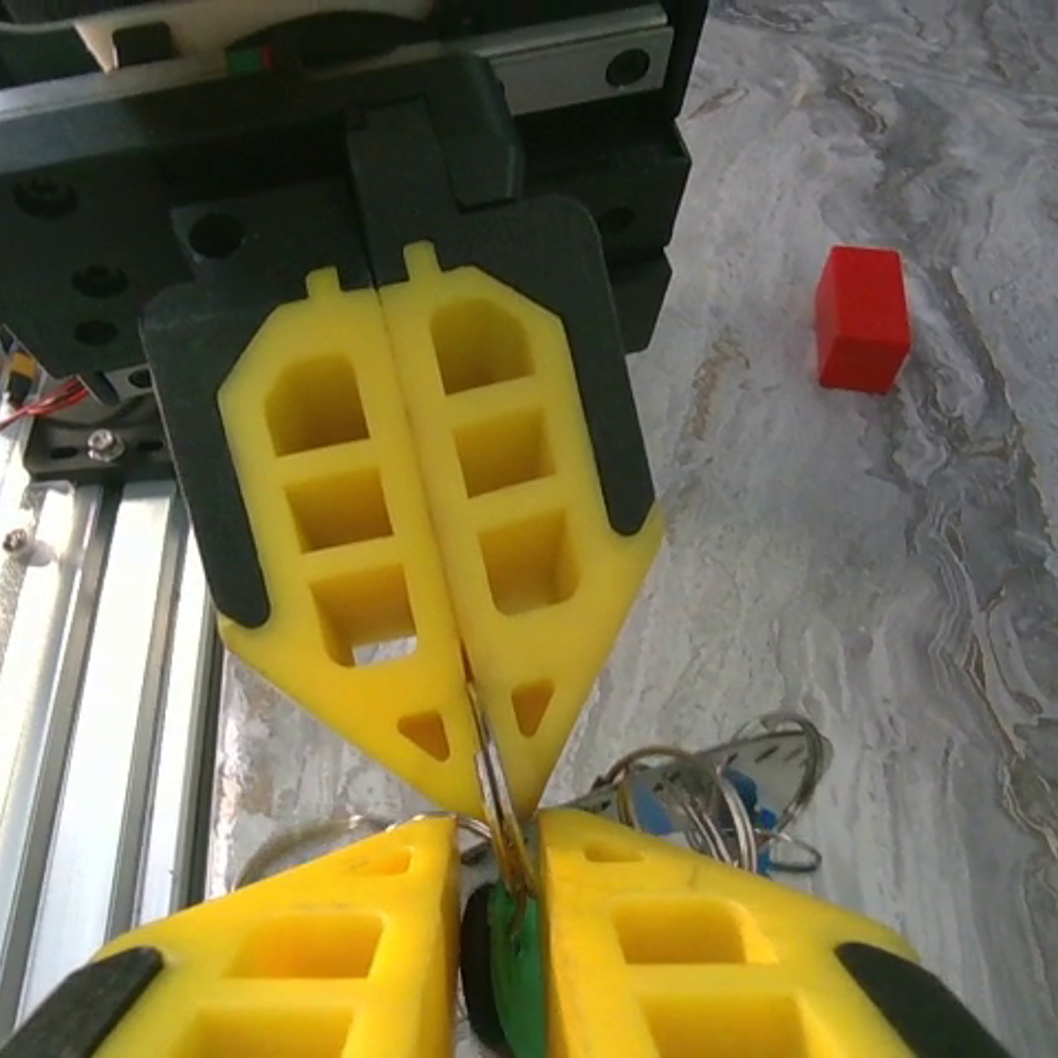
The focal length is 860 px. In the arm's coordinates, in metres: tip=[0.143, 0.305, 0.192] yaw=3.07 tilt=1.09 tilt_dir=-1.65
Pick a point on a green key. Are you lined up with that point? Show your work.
Green key: at (497, 984)
Going straight down, the gripper lands at: (499, 855)
Error right in the image ~ 0.000 m
Error up in the image ~ -0.013 m
Image right, in the arm's axes = (cos(yaw), sin(yaw)) = (cos(3.07), sin(3.07)) = (-0.997, 0.072)
Image up, in the arm's axes = (-sin(yaw), cos(yaw)) = (-0.072, -0.997)
Move = error right * image right + error up * image up = 0.000 * (-0.997, 0.072) + (-0.013) * (-0.072, -0.997) = (0.001, 0.013) m
Target = tip + move = (0.143, 0.305) + (0.001, 0.013) = (0.144, 0.318) m
Distance to move = sqrt(0.001**2 + 0.013**2) = 0.013 m
Lined up (within 0.02 m)? 0.013 < 0.02, so yes
